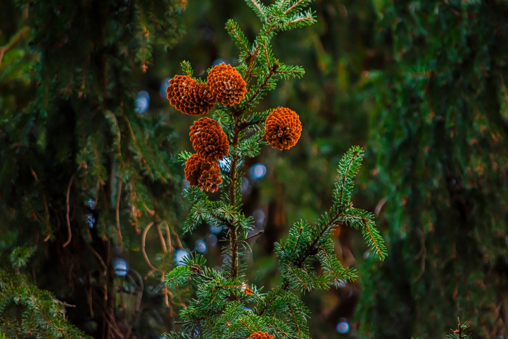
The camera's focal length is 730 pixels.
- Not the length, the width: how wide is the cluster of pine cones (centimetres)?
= 20.1
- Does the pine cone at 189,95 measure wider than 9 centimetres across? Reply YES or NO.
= NO
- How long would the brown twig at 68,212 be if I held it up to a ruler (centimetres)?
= 14.5
